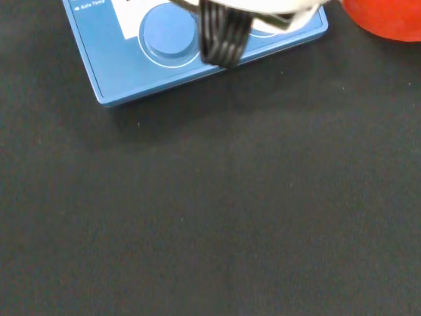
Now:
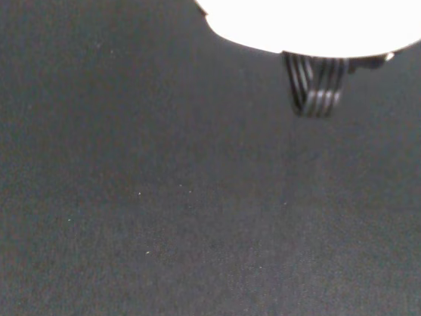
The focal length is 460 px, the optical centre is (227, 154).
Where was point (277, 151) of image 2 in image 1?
[217, 284]
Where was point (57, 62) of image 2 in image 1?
[27, 231]
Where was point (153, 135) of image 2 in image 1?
[108, 284]
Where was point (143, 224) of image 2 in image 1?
out of view
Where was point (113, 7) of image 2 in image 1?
[74, 181]
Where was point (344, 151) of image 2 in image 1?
[274, 277]
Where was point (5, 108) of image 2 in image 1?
out of view
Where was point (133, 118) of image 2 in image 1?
[90, 270]
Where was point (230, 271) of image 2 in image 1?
out of view
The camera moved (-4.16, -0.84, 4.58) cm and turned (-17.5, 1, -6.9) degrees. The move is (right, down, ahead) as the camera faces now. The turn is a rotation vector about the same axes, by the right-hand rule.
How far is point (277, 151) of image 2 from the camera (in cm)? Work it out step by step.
Same point in image 1: (217, 284)
Lens distortion: small
Without the rotation = (217, 284) rotated by (17.5, -1, 6.9) degrees = (203, 138)
Disparity in x = 203 - 277 = -74 px
Pixels from centre = 203 - 227 = -24 px
Depth = (focal length × move right - pixels from centre × move ahead) / disparity = (460 × (-4.16) - (-24) × 4.58) / (-74) = (-1913.6 - (-109.92)) / (-74) = -1803.68 / (-74) = 24.4 cm
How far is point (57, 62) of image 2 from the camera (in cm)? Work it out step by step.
Same point in image 1: (27, 231)
Lens distortion: small
Without the rotation = (27, 231) rotated by (17.5, -1, 6.9) degrees = (17, 64)
Disparity in x = 17 - 57 = -40 px
Pixels from centre = 17 - 227 = -210 px
Depth = (focal length × move right - pixels from centre × move ahead) / disparity = (460 × (-4.16) - (-210) × 4.58) / (-40) = (-1913.6 - (-961.8)) / (-40) = -951.8 / (-40) = 23.8 cm
